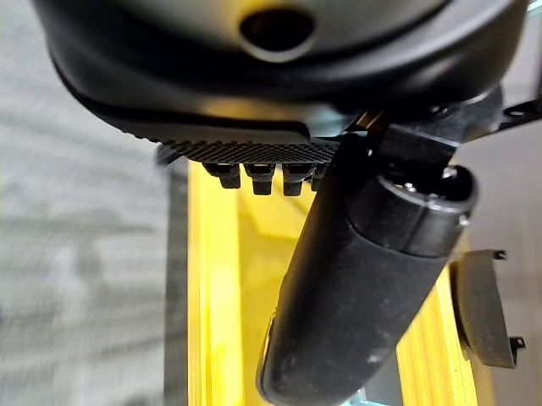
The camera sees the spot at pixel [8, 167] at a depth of forty-two centimetres.
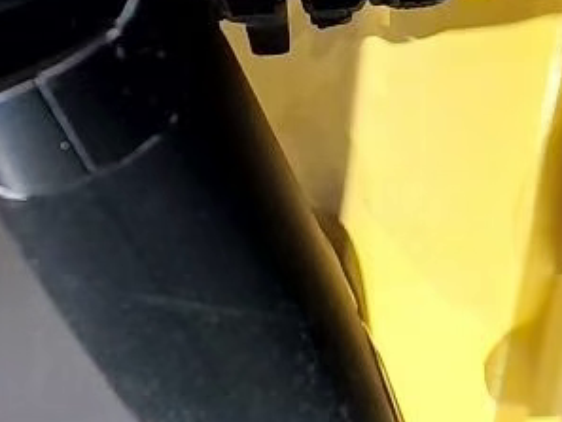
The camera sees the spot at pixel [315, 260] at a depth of seven centimetres.
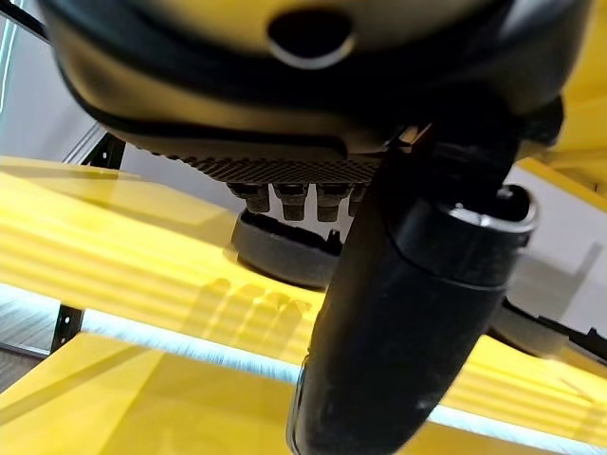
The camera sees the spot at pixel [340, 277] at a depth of seven centimetres.
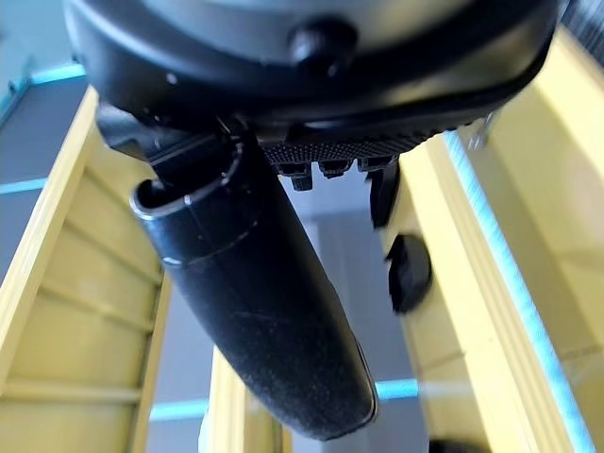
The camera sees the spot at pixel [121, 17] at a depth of five centimetres.
